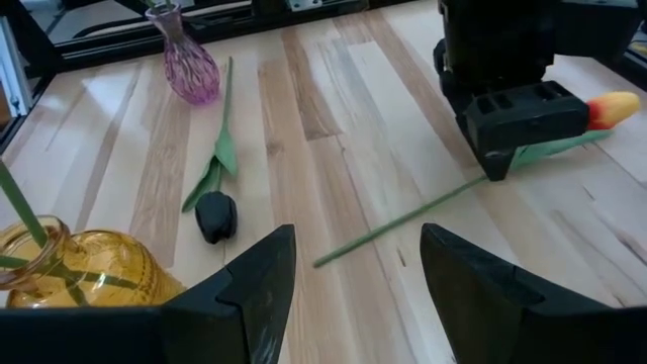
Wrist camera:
camera-to-point at (387, 17) minus camera-to-point at (200, 128)? No need to be exact. 5in
is the camera less than 3in away from the point at (96, 237) No
how much farther is the point at (115, 117) compared to the point at (480, 83)
No need to be exact. 8in
camera to the point at (607, 42) distance pls
No need to be exact. 8in
If I drew a straight line from the point at (338, 214) to the point at (200, 128), how long would it be? No need to be exact. 8in
